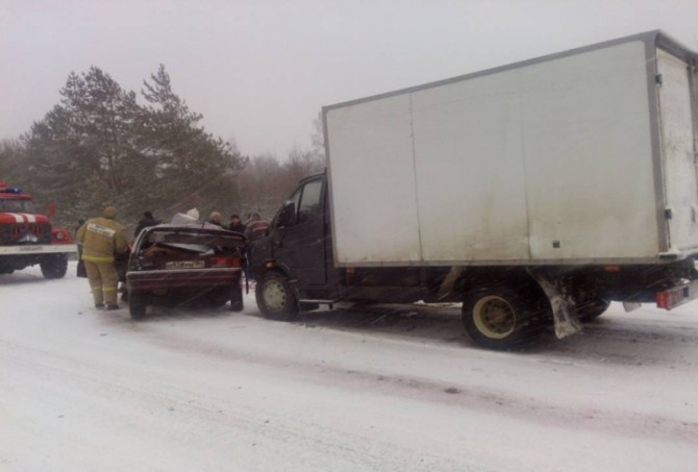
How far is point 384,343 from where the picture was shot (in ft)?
22.4

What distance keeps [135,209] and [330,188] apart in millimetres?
24862

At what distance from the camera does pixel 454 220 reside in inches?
247

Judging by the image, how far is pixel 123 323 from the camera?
27.8 ft

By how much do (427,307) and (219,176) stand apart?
23.6 meters

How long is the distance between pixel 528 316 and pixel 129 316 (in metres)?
6.19

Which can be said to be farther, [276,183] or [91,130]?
[276,183]

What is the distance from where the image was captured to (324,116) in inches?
289

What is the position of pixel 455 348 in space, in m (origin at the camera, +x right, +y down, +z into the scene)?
(1.20, 1.26, 6.40)

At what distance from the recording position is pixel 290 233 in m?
8.20

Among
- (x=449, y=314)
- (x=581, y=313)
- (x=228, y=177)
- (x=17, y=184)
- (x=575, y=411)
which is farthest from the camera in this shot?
(x=17, y=184)

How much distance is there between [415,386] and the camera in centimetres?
512

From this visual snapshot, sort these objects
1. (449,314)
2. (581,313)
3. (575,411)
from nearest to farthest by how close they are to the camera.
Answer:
(575,411), (581,313), (449,314)

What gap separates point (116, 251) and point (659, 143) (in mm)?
8165

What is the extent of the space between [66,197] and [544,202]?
112 ft

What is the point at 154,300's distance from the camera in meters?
8.98

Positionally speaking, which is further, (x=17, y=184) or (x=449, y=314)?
(x=17, y=184)

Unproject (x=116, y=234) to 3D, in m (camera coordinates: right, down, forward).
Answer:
(-3.91, -0.02, 9.58)

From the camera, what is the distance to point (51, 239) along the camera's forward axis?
1451 cm

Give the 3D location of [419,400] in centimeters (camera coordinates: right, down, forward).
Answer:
(58, 136, 473)

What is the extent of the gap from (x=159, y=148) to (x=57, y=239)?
16668 millimetres

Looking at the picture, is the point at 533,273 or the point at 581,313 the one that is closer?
the point at 533,273

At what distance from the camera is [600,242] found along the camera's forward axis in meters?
5.36
